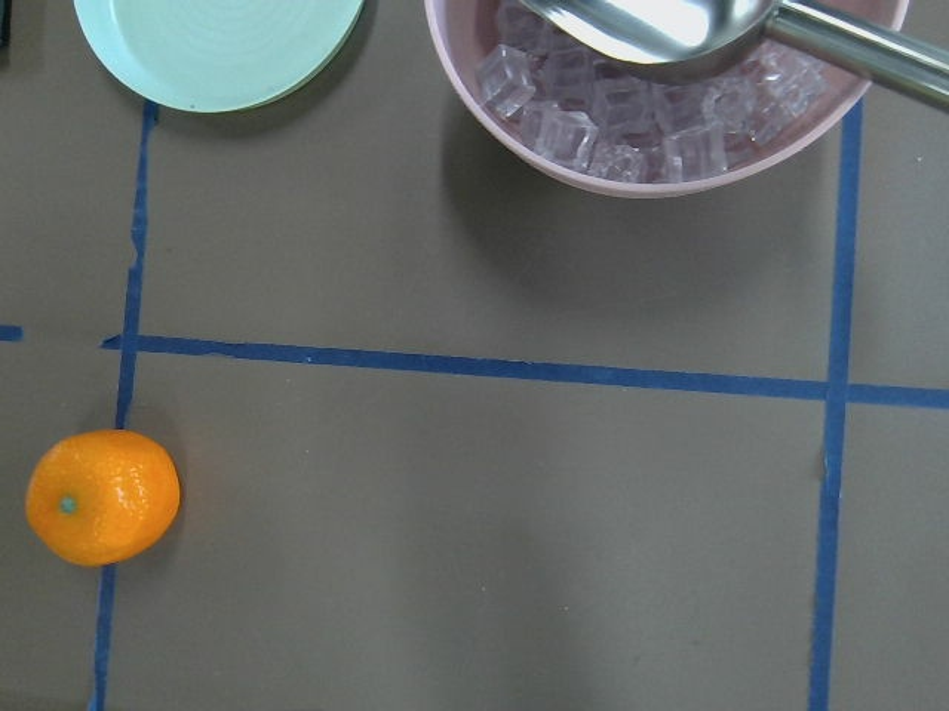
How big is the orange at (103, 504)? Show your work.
True span: about 7.0 cm
Endpoints: (89, 433), (115, 561)
Span in pixels = sqrt((115 - 89)^2 + (561 - 433)^2) = 131 px
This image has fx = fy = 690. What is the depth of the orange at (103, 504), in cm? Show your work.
Distance = focal length * true span / span in pixels = 690 * 7.0 / 131 = 36.9 cm
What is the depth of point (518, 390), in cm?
38.3
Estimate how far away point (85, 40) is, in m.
0.42
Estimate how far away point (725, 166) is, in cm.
31.7
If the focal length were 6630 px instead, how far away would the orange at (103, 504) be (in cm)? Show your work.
Distance = focal length * true span / span in pixels = 6630 * 7.0 / 131 = 354.3 cm
